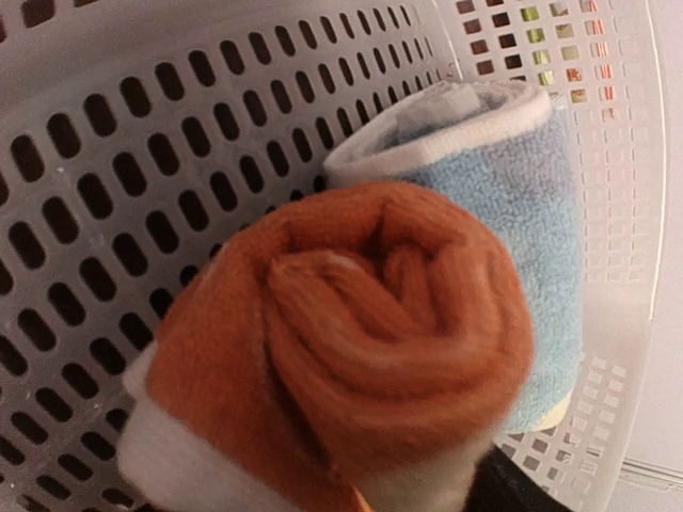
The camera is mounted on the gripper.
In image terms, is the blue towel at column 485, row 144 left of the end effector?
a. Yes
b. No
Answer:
b
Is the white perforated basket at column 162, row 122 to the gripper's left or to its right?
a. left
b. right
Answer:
a
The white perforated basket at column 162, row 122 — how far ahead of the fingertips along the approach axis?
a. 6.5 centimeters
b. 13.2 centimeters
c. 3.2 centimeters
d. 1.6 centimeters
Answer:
d
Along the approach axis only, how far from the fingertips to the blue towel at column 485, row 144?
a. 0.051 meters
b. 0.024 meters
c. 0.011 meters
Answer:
b
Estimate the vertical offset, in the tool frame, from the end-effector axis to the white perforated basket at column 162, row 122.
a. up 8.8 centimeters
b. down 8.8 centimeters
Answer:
a
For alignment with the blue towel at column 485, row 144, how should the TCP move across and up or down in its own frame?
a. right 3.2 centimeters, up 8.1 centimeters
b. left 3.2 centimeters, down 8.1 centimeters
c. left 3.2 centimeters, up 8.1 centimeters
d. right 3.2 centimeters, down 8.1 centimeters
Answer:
a
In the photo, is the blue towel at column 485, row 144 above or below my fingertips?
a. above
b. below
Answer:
a
